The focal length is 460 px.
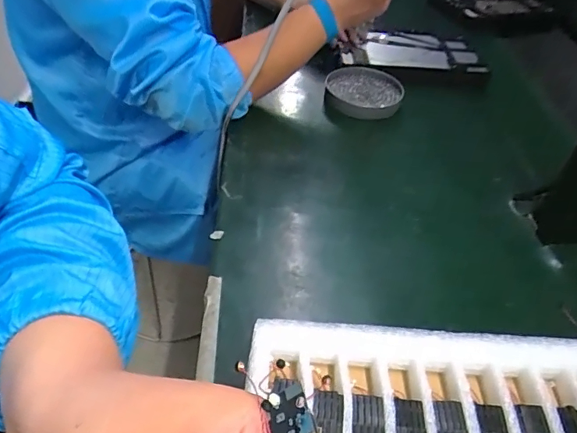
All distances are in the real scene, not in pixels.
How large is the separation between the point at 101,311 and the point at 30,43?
61.5 centimetres

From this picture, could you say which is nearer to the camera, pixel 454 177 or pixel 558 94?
pixel 454 177

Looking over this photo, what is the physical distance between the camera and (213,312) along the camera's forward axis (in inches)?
16.06

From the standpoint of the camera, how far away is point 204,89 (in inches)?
21.98

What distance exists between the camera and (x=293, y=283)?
43.8 cm

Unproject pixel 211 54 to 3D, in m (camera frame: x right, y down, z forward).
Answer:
(-0.096, -0.203, 0.573)

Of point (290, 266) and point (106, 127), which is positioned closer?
point (290, 266)

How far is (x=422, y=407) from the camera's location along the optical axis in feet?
0.90

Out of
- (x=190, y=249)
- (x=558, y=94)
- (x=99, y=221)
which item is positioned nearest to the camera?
(x=99, y=221)

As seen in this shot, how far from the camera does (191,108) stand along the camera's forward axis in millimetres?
579

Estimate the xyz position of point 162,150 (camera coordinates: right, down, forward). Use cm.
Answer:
(-21.5, -11.3, 78.4)

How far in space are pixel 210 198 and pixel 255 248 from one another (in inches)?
14.26

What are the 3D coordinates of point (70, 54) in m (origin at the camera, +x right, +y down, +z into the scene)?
(-0.324, -0.241, 0.682)

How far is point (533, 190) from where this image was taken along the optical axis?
543mm

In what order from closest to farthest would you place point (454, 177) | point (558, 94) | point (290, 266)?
point (290, 266)
point (454, 177)
point (558, 94)

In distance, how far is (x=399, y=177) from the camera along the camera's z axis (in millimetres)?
550

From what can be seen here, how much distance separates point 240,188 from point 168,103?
0.15 meters

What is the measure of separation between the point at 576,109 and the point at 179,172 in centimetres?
60.7

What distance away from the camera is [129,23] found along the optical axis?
53.7cm

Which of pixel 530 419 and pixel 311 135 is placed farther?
pixel 311 135

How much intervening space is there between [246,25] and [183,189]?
350 mm

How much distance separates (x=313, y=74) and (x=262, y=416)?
623 mm

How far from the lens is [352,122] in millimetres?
660
